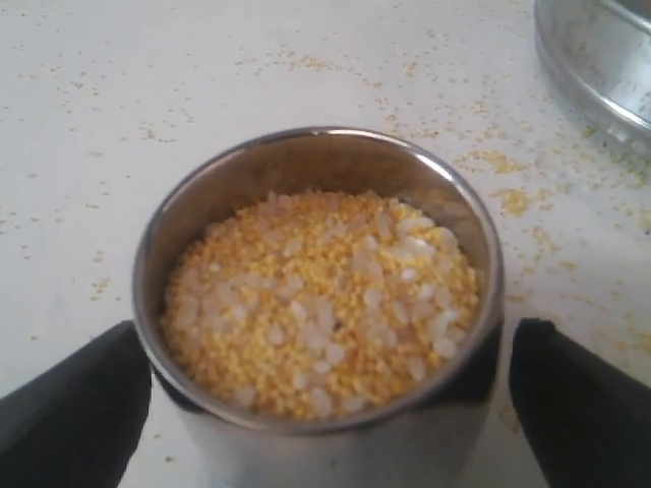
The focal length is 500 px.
What's the distance to the small steel cup seen at (306, 447) from the camera position?
=> 7.7 cm
